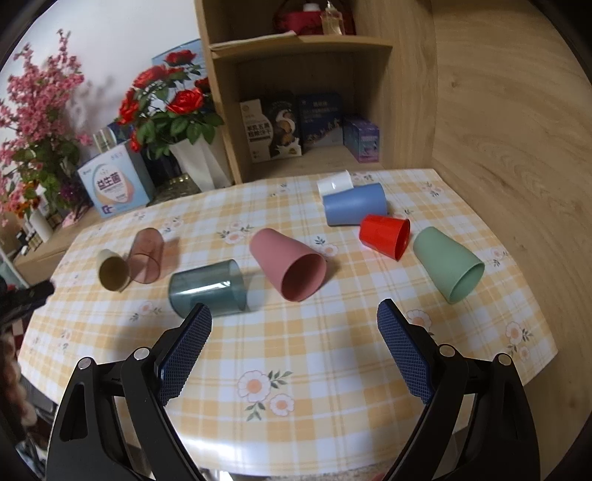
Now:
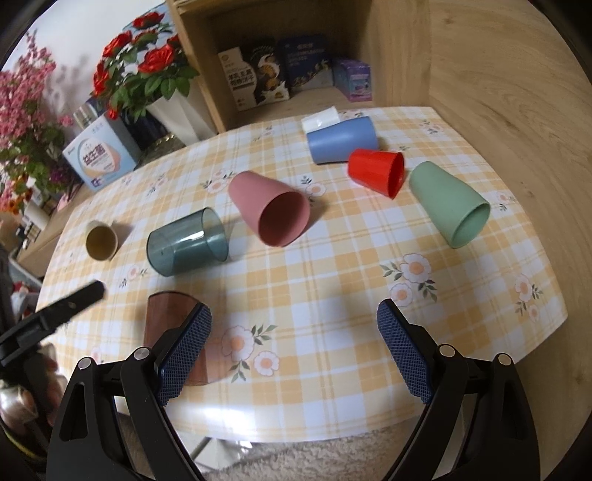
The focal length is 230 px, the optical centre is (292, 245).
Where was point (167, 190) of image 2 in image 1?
[183, 234]
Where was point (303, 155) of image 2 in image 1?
[316, 216]
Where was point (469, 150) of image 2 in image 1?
[467, 210]
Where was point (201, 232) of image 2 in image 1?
[226, 282]
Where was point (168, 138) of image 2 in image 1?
[183, 179]
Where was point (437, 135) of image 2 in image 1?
[439, 197]
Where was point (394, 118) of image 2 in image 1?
[400, 181]
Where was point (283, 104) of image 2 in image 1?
[296, 160]
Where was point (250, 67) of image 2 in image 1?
[268, 120]
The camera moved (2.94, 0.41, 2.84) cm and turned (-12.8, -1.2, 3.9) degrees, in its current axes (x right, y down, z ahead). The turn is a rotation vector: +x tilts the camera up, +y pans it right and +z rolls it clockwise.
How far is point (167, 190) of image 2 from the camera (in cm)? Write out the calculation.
In image 1: (183, 234)
Lens distortion: too large to triangulate
Depth by eye ≈ 41.4 cm
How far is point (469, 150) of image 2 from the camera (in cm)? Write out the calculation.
In image 1: (467, 210)
Lens distortion: too large to triangulate
Depth by eye ≈ 33.2 cm
